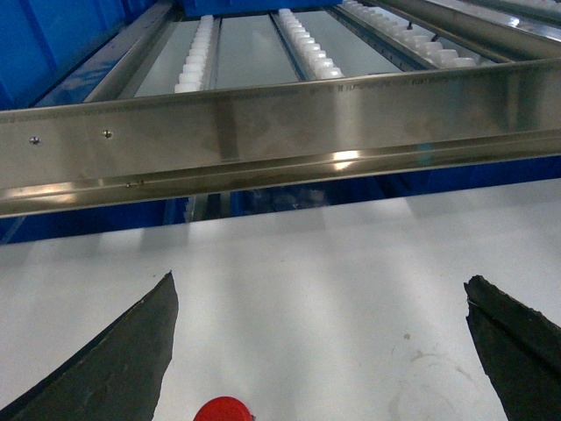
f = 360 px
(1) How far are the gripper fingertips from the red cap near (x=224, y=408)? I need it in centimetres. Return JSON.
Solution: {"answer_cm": 15.9}
